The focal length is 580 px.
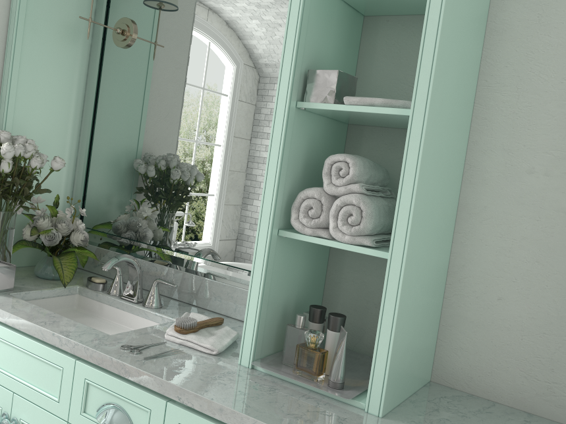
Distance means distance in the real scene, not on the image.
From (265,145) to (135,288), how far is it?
0.82 meters

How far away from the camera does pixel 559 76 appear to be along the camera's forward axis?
1.82 meters

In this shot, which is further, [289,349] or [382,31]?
[289,349]

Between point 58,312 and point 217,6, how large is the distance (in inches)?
59.3

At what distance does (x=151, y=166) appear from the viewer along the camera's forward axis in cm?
271

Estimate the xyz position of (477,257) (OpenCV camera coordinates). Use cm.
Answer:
(64, 15, 195)

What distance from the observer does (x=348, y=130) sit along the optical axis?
2192 millimetres

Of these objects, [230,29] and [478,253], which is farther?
[230,29]

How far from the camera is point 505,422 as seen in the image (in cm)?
176

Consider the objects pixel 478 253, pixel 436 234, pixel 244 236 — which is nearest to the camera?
pixel 436 234

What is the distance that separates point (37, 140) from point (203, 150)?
855mm

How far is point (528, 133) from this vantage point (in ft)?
6.12

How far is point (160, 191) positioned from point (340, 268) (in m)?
0.97

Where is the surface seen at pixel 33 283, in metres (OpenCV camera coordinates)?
(-1.09, 0.31, 2.54)

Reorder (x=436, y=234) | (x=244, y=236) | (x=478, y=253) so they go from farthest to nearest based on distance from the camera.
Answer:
(x=244, y=236) → (x=478, y=253) → (x=436, y=234)

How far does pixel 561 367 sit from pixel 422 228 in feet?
2.05

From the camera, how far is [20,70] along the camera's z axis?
8.61ft

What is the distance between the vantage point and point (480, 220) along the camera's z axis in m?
1.94

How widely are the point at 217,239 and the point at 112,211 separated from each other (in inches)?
26.0

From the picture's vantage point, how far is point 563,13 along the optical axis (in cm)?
181

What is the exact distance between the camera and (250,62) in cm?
243

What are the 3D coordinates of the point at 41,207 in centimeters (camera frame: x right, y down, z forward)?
(-119, -2, 284)

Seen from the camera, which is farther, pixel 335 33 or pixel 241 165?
pixel 241 165
